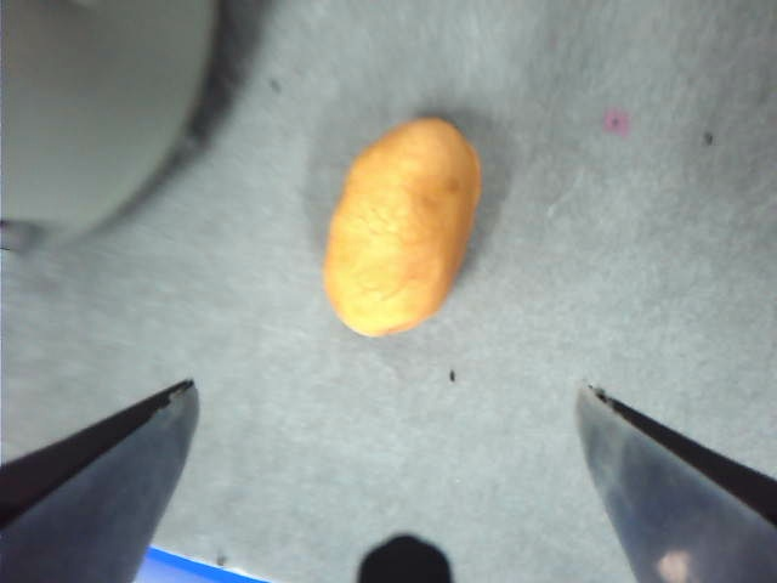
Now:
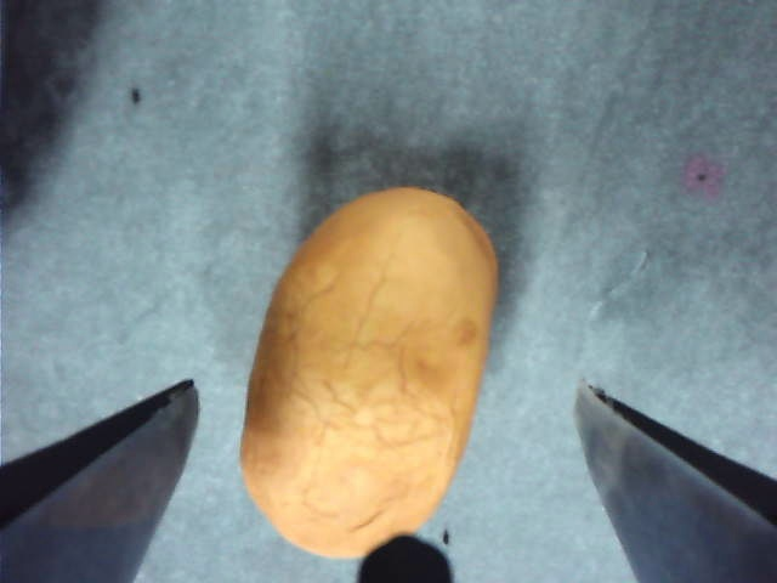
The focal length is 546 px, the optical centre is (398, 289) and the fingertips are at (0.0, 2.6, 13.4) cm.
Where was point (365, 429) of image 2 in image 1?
[393, 234]
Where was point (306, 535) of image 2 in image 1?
[358, 306]
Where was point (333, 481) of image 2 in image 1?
[374, 268]
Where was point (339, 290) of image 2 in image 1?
[381, 162]
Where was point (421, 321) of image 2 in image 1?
[426, 175]
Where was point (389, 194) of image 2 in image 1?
[414, 120]
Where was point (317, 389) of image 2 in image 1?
[368, 212]
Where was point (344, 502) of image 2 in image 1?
[380, 281]
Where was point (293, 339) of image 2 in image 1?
[356, 189]
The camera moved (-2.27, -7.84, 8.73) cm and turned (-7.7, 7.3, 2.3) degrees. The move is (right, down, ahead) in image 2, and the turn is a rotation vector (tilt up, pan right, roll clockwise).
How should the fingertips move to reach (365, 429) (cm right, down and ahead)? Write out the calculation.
Match in image 1: (393, 234)
Lens distortion: small
Corrected for the turn = (393, 234) rotated by (7.7, -7.3, -2.3) degrees = (318, 159)
Disparity in y = 159 - 429 = -270 px
Pixels from centre = 159 - 289 = -130 px
Depth = (focal length * move down - pixels from centre * move ahead) / disparity = (546 * (-7.84) - (-130) * 8.73) / (-270) = (-4280.64 - (-1134.9)) / (-270) = -3145.74 / (-270) = 11.7 cm
Right of the camera = (x - centre x) * depth / focal length = (365 - 398) * 11.7 / 546 = -0.7 cm
Down from the camera = (y - centre y) * depth / focal length = (429 - 289) * 11.7 / 546 = 3.0 cm
Offset = (right, down, depth) - fingertips = (-0.7, 3.0, 11.7) - (0.0, 2.6, 13.4) = (-0.7, 0.4, -1.7) cm
Between the fingers? yes
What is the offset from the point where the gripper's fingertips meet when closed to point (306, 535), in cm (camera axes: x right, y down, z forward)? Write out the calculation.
Match in image 1: (358, 306)
Lens distortion: small
Corrected for the turn = (358, 306) rotated by (7.7, -7.3, -2.3) degrees = (286, 235)
Disparity in y = 235 - 535 = -300 px
Pixels from centre = 235 - 289 = -54 px
Depth = (focal length * move down - pixels from centre * move ahead) / disparity = (546 * (-7.84) - (-54) * 8.73) / (-300) = (-4280.64 - (-471.42)) / (-300) = -3809.22 / (-300) = 12.7 cm
Right of the camera = (x - centre x) * depth / focal length = (306 - 398) * 12.7 / 546 = -2.1 cm
Down from the camera = (y - centre y) * depth / focal length = (535 - 289) * 12.7 / 546 = 5.7 cm
Offset = (right, down, depth) - fingertips = (-2.1, 5.7, 12.7) - (0.0, 2.6, 13.4) = (-2.1, 3.1, -0.7) cm
Between the fingers? no
